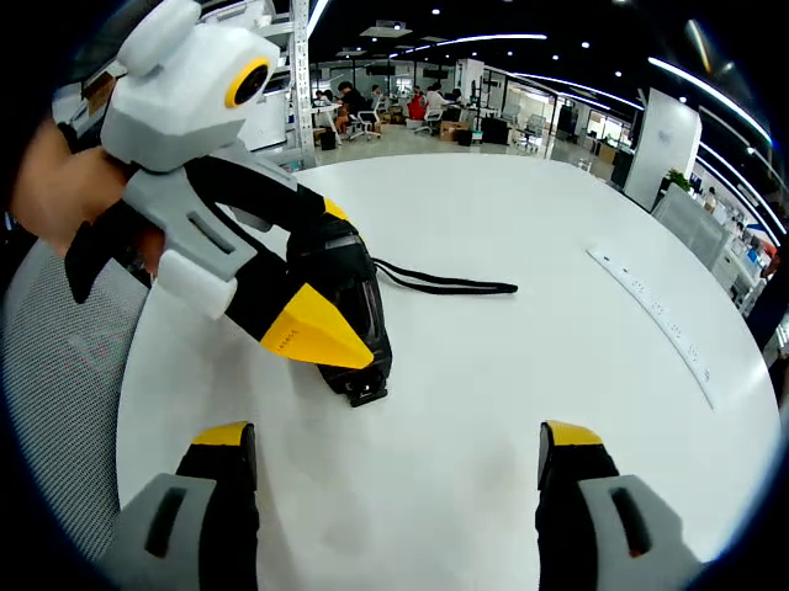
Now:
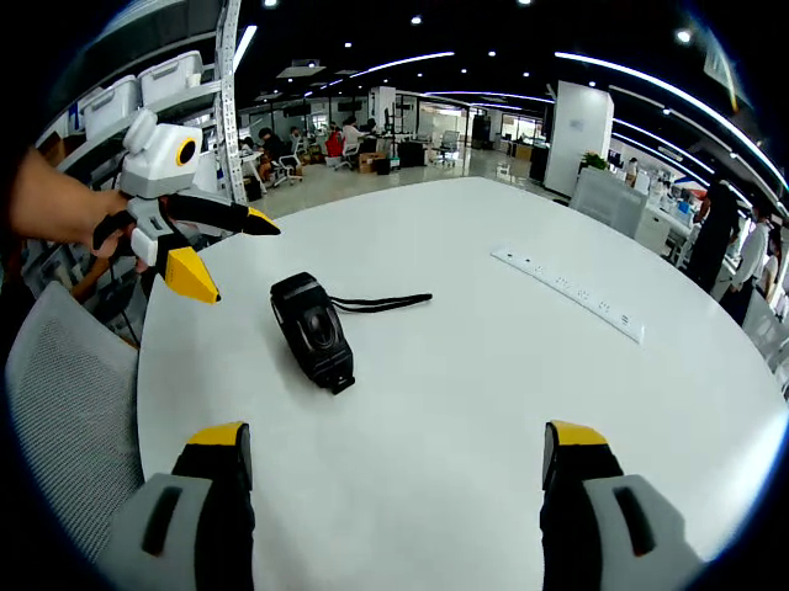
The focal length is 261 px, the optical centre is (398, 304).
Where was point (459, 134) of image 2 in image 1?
[545, 121]
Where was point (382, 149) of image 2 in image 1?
[466, 120]
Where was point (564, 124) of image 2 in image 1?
[651, 134]
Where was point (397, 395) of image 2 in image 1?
[443, 429]
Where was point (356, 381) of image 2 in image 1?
[389, 392]
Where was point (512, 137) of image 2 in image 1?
[597, 135]
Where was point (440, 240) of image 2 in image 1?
[530, 220]
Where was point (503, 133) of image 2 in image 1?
[589, 129]
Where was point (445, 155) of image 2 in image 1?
[529, 139]
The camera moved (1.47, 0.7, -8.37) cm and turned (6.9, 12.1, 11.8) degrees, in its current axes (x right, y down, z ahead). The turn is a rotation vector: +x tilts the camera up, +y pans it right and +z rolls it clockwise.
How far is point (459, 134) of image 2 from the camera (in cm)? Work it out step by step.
Same point in image 1: (545, 121)
Lens distortion: too large to triangulate
Depth by eye ~ 481.8 cm
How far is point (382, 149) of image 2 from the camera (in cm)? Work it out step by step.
Same point in image 1: (466, 120)
Lens distortion: too large to triangulate
Depth by eye ~ 428.5 cm
